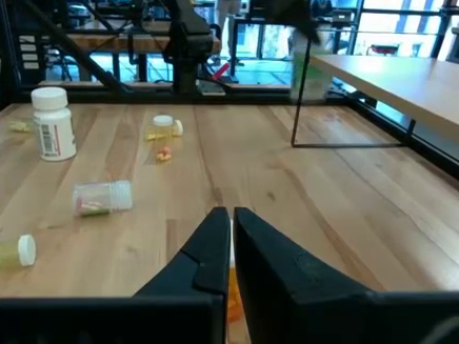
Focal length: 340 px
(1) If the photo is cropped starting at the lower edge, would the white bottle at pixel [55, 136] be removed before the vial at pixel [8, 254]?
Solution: no
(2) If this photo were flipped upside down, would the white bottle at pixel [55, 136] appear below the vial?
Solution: yes
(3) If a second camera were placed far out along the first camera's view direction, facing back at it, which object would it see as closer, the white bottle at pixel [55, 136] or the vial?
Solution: the white bottle
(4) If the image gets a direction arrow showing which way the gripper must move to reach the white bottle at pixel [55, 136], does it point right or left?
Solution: left
